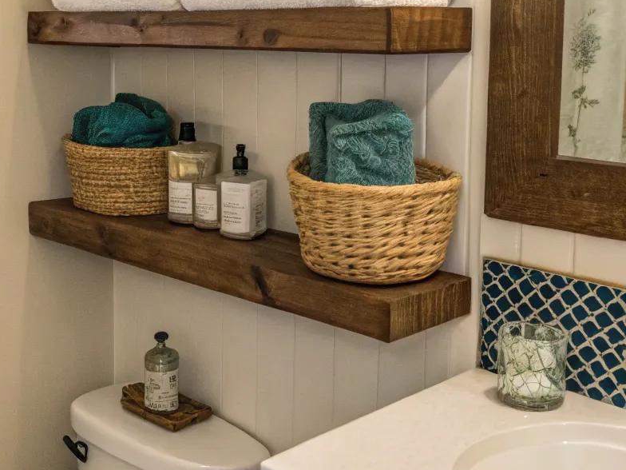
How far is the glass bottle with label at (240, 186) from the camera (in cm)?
156.8
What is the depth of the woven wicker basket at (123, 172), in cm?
172.8
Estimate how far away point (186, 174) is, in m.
1.680
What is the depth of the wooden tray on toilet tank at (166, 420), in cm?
174.2
